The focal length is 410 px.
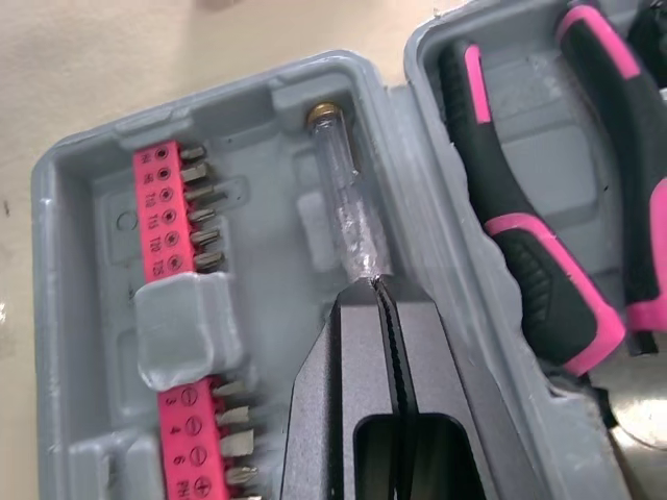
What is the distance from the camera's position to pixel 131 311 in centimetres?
13.7

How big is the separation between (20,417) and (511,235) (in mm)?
169

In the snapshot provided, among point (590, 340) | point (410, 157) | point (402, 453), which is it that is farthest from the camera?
point (410, 157)

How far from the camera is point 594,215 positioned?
0.375 ft

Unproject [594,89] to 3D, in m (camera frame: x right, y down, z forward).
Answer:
(0.076, -0.047, 0.118)

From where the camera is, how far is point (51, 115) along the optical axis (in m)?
0.171

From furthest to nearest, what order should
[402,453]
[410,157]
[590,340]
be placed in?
[410,157], [590,340], [402,453]

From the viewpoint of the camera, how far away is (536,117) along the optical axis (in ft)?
0.412

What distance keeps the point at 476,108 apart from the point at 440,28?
3.1 cm

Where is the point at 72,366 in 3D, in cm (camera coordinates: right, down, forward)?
(-7.8, 3.4, 12.1)

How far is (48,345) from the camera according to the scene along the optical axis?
0.119 meters

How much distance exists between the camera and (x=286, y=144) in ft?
0.452

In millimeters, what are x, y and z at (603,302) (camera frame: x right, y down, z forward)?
(66, 13, 99)

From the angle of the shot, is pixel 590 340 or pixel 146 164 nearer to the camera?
pixel 590 340

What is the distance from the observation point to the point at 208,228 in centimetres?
13.1

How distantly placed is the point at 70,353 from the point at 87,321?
0.012 m

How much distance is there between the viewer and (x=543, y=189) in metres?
0.117

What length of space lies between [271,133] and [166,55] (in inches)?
2.80

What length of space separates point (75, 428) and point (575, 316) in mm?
139

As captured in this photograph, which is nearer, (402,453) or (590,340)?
(402,453)

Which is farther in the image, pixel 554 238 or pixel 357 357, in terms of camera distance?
pixel 554 238

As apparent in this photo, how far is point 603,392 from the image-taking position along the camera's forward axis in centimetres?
9.9

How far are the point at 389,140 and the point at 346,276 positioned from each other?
0.042 m
